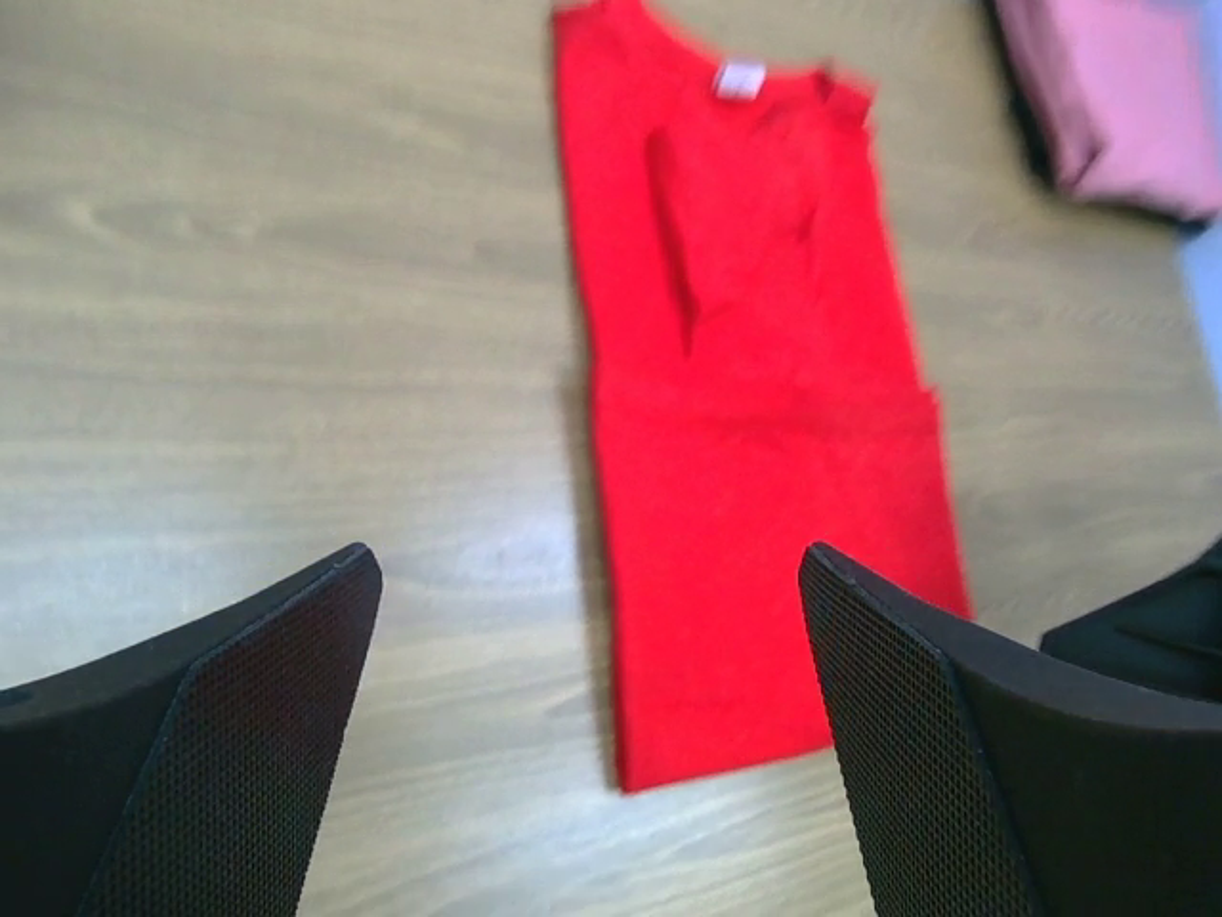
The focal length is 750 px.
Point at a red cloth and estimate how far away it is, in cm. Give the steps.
Position in the image: (766, 415)
Opposite edges: (738, 100), (799, 751)
Apparent size = sqrt((799 - 738)^2 + (751 - 100)^2) = 654 px
Physical size ≈ 37.3 cm
Distance from the camera = focal length * physical size / apparent size = 750 * 37.3 / 654 = 42.8 cm
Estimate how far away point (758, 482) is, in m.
0.394
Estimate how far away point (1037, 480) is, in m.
0.519
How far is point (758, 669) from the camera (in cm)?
36.9
